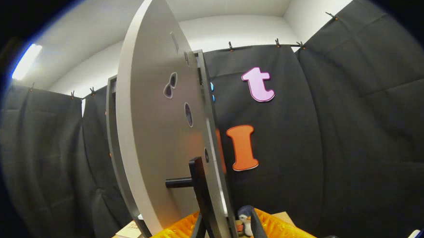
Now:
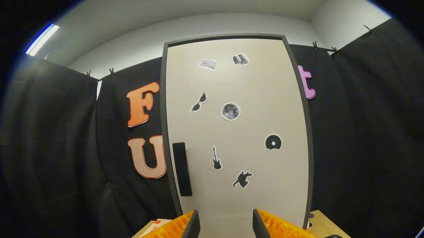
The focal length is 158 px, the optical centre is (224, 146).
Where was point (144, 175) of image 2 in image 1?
hidden
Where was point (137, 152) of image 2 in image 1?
hidden
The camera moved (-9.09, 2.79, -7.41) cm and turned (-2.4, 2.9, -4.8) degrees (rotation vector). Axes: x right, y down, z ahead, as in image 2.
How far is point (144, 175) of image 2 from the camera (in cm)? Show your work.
Match in image 1: hidden, so can't triangulate
Depth by eye ~ 88.9 cm
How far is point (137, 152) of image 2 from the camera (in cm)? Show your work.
Match in image 1: hidden, so can't triangulate
Depth by eye ~ 88.5 cm
